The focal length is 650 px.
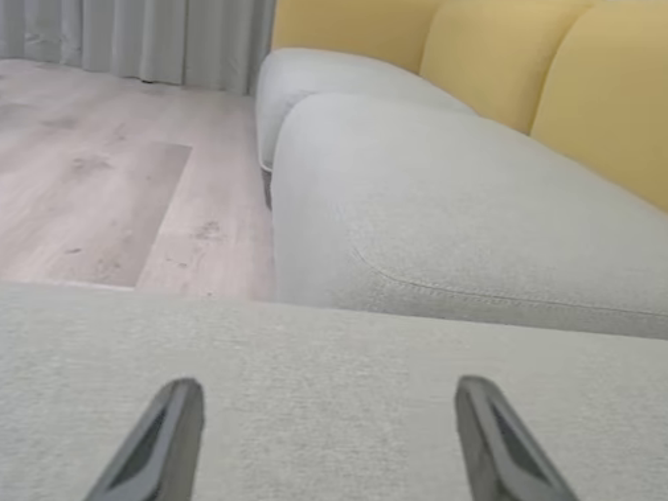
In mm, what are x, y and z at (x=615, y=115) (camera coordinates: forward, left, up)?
(1308, -546, 257)

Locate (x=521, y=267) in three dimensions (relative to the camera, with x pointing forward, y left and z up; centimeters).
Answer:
(64.3, -18.4, -1.8)

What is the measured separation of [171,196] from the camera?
1.763m

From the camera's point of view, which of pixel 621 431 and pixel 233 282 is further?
pixel 233 282

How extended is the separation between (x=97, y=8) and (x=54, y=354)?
3514 millimetres

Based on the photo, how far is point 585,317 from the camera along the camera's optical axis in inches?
24.53

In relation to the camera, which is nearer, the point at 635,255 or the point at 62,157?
the point at 635,255

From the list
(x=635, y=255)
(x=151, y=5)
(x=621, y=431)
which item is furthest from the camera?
(x=151, y=5)

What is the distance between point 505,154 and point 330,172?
1.159 ft

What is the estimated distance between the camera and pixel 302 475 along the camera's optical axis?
243mm

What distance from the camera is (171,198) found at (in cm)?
174.1

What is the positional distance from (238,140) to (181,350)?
7.392 feet

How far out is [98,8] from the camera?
3.413 meters

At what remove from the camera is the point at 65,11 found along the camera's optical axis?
339.4 cm

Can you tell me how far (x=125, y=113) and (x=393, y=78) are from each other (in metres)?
1.184

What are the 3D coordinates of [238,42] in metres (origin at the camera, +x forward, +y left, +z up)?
(3.560, 0.498, 1.069)

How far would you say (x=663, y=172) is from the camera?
1.117 meters

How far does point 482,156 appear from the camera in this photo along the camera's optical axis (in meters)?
1.041

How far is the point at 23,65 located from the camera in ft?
10.829

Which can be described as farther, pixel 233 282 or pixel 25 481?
pixel 233 282

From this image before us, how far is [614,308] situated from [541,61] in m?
1.209

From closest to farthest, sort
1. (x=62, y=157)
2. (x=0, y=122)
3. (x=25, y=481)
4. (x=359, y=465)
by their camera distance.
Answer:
(x=25, y=481), (x=359, y=465), (x=62, y=157), (x=0, y=122)

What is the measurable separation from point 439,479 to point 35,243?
1266mm
